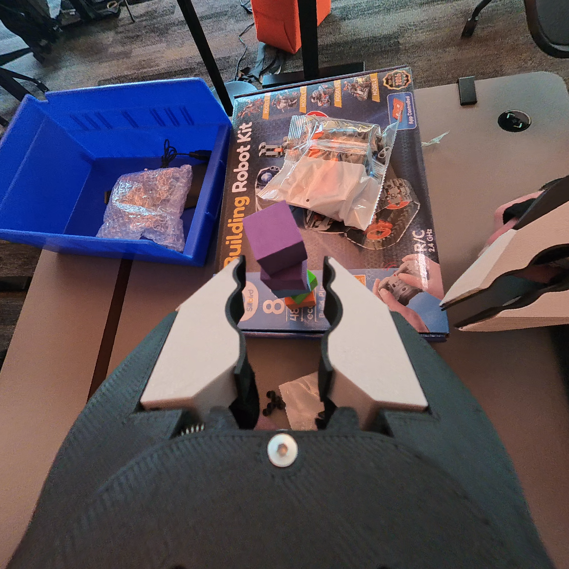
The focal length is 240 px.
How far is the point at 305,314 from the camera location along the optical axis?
22.7 centimetres

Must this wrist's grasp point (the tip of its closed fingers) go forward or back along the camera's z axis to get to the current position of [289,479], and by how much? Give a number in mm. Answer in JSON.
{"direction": "back", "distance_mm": 107}

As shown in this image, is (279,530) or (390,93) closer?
(279,530)

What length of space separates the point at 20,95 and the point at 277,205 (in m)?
2.44

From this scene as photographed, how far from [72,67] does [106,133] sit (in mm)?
2433

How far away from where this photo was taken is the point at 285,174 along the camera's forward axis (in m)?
0.25

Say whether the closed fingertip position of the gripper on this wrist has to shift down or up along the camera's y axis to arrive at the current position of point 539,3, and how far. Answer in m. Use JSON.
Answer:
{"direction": "up", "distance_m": 0.260}

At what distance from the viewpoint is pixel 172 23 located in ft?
5.70

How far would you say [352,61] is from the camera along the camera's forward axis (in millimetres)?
1331

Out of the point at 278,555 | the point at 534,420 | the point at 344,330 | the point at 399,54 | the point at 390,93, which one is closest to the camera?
the point at 278,555

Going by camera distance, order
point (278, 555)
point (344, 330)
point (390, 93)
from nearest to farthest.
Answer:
point (278, 555) → point (344, 330) → point (390, 93)

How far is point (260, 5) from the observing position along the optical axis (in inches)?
50.59

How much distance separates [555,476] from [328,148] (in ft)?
1.17

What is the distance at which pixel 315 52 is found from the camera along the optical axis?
1.21 metres

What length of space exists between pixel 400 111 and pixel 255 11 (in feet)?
5.68

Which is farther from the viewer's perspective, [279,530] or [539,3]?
[539,3]

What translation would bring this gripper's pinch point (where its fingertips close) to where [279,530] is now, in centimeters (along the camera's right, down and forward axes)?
(-0.1, 5.6, -11.2)

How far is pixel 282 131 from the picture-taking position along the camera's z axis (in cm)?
29.0

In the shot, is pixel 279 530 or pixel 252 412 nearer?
pixel 279 530

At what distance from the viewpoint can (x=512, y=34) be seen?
1.19 meters

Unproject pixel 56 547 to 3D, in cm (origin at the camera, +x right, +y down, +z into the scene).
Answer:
(-3.7, 4.2, 3.8)

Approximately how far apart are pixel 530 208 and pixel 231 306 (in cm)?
19.7

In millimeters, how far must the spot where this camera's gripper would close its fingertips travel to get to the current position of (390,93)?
270

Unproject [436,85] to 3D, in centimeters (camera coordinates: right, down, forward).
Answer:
(75.7, -99.1, 118.7)

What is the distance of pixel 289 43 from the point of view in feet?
4.52

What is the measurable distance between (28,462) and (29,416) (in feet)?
0.17

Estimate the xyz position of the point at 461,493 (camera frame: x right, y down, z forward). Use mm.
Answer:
(32, 38, 44)
